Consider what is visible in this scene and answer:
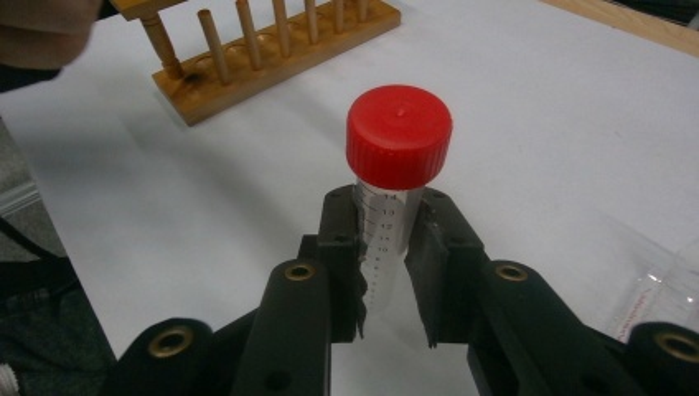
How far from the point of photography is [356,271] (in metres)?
0.078

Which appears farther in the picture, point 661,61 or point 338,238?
point 661,61

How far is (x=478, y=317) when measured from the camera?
75mm

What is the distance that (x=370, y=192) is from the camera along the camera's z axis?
0.252 ft

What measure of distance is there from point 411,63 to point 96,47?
0.325 metres

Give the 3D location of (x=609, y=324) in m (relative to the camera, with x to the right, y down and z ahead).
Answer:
(0.139, 0.068, 0.190)

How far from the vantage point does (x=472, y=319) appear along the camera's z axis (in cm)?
7.7

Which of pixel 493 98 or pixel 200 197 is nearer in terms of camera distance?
pixel 200 197

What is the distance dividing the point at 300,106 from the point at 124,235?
163 mm

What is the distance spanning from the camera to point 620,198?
23.9cm

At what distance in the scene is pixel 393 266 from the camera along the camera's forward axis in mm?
98

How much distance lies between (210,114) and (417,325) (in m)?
0.230

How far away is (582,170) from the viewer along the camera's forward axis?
0.254 meters

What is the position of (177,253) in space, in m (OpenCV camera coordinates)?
(-0.107, 0.034, 0.221)

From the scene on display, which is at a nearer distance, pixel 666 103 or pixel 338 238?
pixel 338 238

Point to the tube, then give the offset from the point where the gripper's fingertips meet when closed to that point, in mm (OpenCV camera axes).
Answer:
[396, 139], offset (-1, -16, -56)

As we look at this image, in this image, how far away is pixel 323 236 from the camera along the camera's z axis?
7.8 centimetres

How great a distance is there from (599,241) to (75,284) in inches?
15.25
